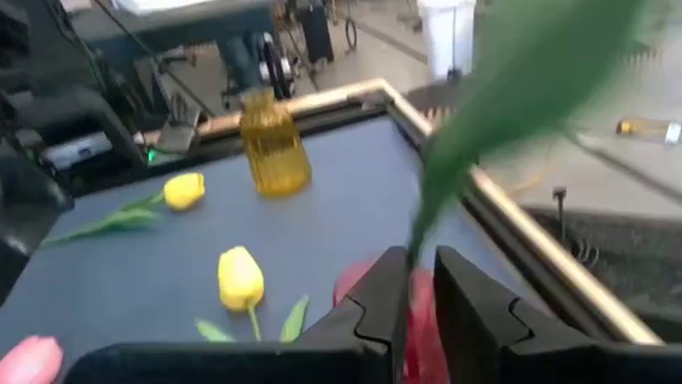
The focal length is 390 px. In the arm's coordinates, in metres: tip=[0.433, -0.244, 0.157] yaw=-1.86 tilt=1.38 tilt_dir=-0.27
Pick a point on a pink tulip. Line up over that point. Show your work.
Pink tulip: at (28, 366)
Where the gripper would land: below the image
Gap right in the image ≈ -0.272 m
Gap up in the image ≈ 0.079 m
Image right, in the arm's axes = (cos(yaw), sin(yaw)) = (cos(-1.86), sin(-1.86)) = (-0.285, -0.958)
Image up, in the arm's axes = (-sin(yaw), cos(yaw)) = (0.958, -0.285)
Move = gap right × image right + gap up × image up = -0.272 × (-0.285, -0.958) + 0.079 × (0.958, -0.285) = (0.153, 0.238) m
Goal = tip + move = (0.433, -0.244) + (0.153, 0.238) = (0.586, -0.006) m
Distance to move = √(0.153² + 0.238²) = 0.283 m
Already lined up (within 0.02 m)? 0.283 ≥ 0.02, so no
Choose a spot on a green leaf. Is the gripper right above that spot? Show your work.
Green leaf: at (295, 322)
Where the gripper would land: below the image
Gap right in the image ≈ -0.096 m
Gap up in the image ≈ 0.114 m
Image right, in the arm's axes = (cos(yaw), sin(yaw)) = (cos(-1.86), sin(-1.86)) = (-0.285, -0.958)
Image up, in the arm's axes = (-sin(yaw), cos(yaw)) = (0.958, -0.285)
Move = gap right × image right + gap up × image up = -0.096 × (-0.285, -0.958) + 0.114 × (0.958, -0.285) = (0.137, 0.059) m
Goal = tip + move = (0.433, -0.244) + (0.137, 0.059) = (0.570, -0.185) m
Distance to move = √(0.137² + 0.059²) = 0.149 m
Lined up (within 0.02 m)? 0.149 ≥ 0.02, so no
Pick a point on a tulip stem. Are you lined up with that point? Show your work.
Tulip stem: at (252, 310)
Where the gripper would land: below the image
Gap right in the image ≈ -0.132 m
Gap up in the image ≈ 0.128 m
Image right, in the arm's axes = (cos(yaw), sin(yaw)) = (cos(-1.86), sin(-1.86)) = (-0.285, -0.958)
Image up, in the arm's axes = (-sin(yaw), cos(yaw)) = (0.958, -0.285)
Move = gap right × image right + gap up × image up = -0.132 × (-0.285, -0.958) + 0.128 × (0.958, -0.285) = (0.160, 0.090) m
Goal = tip + move = (0.433, -0.244) + (0.160, 0.090) = (0.593, -0.154) m
Distance to move = √(0.160² + 0.090²) = 0.184 m
Lined up (within 0.02 m)? 0.184 ≥ 0.02, so no
